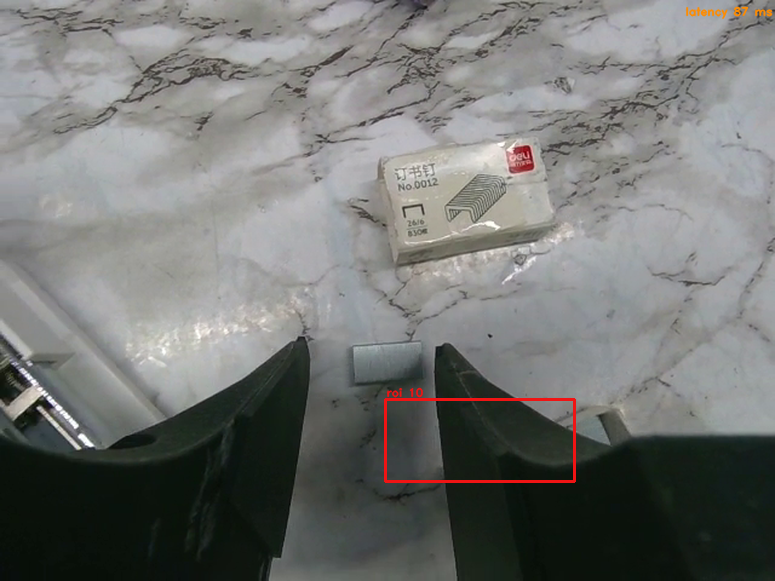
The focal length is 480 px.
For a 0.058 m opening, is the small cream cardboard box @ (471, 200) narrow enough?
yes

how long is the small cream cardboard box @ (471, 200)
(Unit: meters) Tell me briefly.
It's 0.054 m long.

